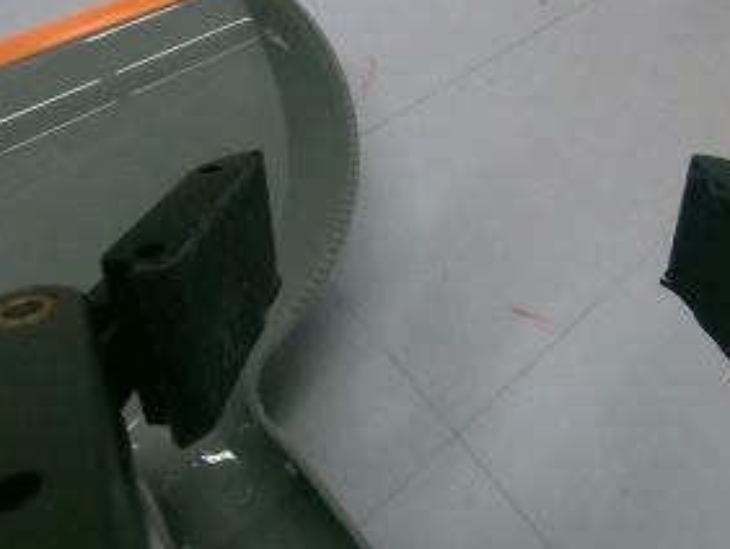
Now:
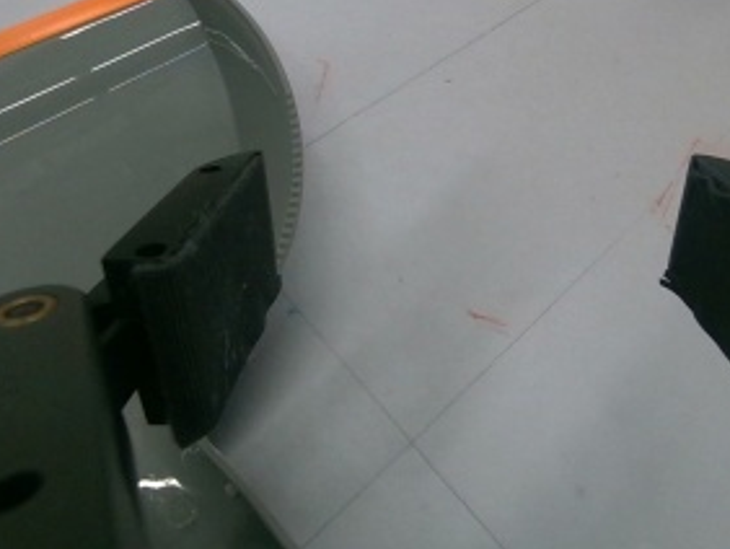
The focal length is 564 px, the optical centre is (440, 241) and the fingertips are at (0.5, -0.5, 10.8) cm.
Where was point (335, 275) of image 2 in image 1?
[381, 268]
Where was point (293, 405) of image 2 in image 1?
[340, 393]
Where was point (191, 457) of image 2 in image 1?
[248, 435]
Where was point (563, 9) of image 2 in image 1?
[603, 16]
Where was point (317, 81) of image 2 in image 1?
[363, 78]
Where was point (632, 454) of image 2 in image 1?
[671, 455]
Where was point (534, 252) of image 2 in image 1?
[577, 251]
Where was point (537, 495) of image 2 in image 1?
[579, 493]
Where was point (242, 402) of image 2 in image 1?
[290, 389]
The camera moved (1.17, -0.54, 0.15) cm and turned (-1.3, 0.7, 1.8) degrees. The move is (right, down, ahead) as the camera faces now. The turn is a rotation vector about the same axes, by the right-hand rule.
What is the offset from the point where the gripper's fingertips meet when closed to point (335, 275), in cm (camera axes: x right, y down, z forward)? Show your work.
Match in image 1: (381, 268)
Lens distortion: small
Corrected for the turn = (381, 268) rotated by (1.3, -0.7, -1.8) degrees = (375, 257)
Disparity in x = 375 − 335 = 40 px
Pixels from centre = 375 − 440 = -65 px
Depth = (focal length × move right − pixels from centre × move ahead) ÷ disparity = (564 × 1.17 − (-65) × 0.15) ÷ 40 = (659.88 − (-9.75)) ÷ 40 = 669.63 ÷ 40 = 16.7 cm
Right of the camera = (x − centre x) × depth ÷ focal length = (335 − 440) × 16.7 ÷ 564 = -3.1 cm
Down from the camera = (y − centre y) × depth ÷ focal length = (275 − 241) × 16.7 ÷ 564 = 1.0 cm
From the fingertips = (right, down, depth) − fingertips = (-3.1, 1.0, 16.7) − (0.5, -0.5, 10.8) = (-3.6, 1.5, 5.9) cm
Between the fingers? no
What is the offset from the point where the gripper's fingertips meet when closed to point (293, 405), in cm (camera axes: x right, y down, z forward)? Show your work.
Match in image 1: (340, 393)
Lens distortion: small
Corrected for the turn = (340, 393) rotated by (1.3, -0.7, -1.8) degrees = (338, 383)
Disparity in x = 338 − 293 = 45 px
Pixels from centre = 338 − 440 = -102 px
Depth = (focal length × move right − pixels from centre × move ahead) ÷ disparity = (564 × 1.17 − (-102) × 0.15) ÷ 45 = (659.88 − (-15.3)) ÷ 45 = 675.18 ÷ 45 = 15.0 cm
Right of the camera = (x − centre x) × depth ÷ focal length = (293 − 440) × 15.0 ÷ 564 = -3.9 cm
Down from the camera = (y − centre y) × depth ÷ focal length = (405 − 241) × 15.0 ÷ 564 = 4.4 cm
From the fingertips = (right, down, depth) − fingertips = (-3.9, 4.4, 15.0) − (0.5, -0.5, 10.8) = (-4.4, 4.9, 4.2) cm
Between the fingers? no
